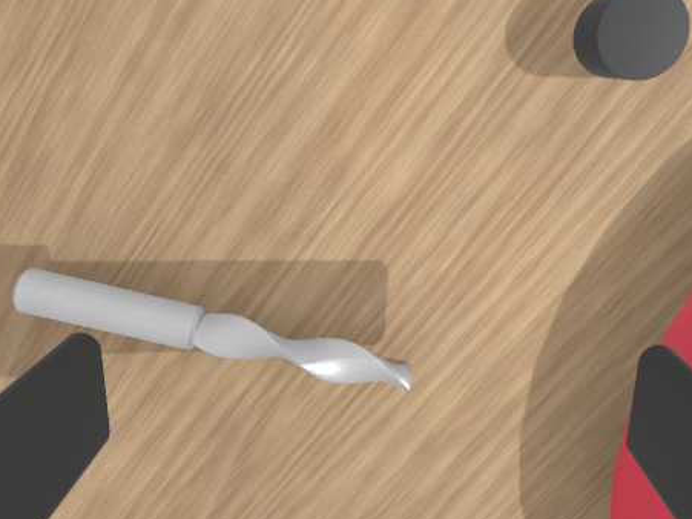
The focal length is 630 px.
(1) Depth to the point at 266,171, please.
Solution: 6.3 inches
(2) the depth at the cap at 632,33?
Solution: 5.0 inches
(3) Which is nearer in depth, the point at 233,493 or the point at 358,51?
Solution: the point at 358,51
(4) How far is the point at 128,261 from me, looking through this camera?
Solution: 6.7 inches
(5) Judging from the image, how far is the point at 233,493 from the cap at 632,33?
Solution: 6.4 inches
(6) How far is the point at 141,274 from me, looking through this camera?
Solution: 6.7 inches
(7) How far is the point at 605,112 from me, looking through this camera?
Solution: 5.9 inches
